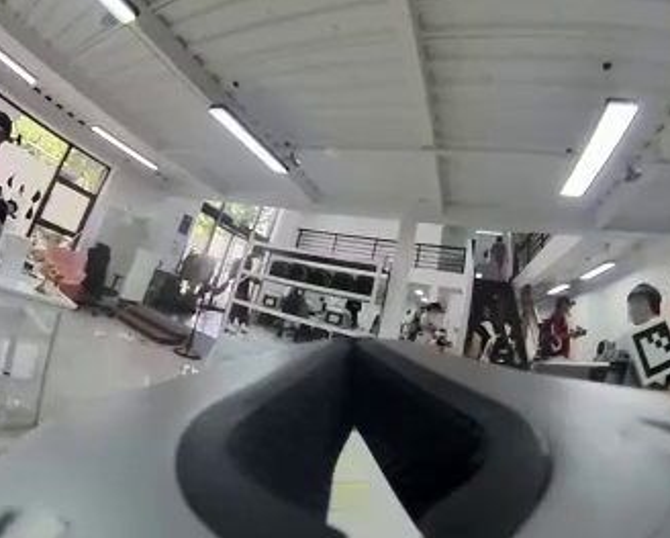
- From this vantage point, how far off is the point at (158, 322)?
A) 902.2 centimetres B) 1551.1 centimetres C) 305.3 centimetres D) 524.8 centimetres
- D
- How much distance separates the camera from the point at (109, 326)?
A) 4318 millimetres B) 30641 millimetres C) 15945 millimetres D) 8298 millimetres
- A
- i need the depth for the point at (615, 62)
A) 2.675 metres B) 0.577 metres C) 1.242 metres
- C
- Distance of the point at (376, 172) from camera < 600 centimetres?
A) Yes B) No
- A
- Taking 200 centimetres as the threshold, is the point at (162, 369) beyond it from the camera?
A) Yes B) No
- A
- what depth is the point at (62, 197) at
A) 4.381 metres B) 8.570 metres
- A
